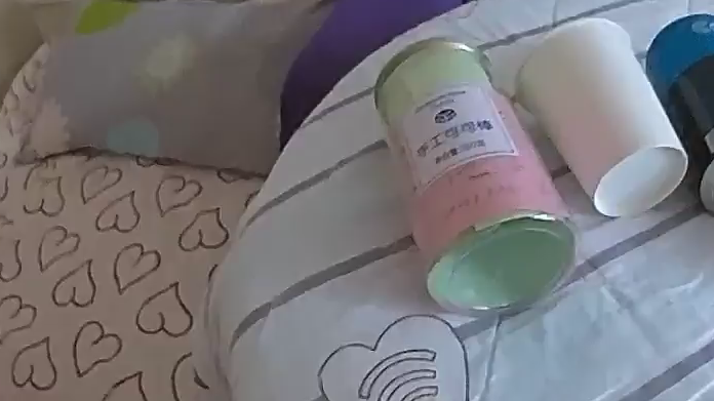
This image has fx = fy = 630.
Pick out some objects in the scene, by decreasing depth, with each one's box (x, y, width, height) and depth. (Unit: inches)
1. white paper cup: [517, 17, 170, 200], 11.6 in
2. pink and green can: [374, 39, 203, 273], 9.5 in

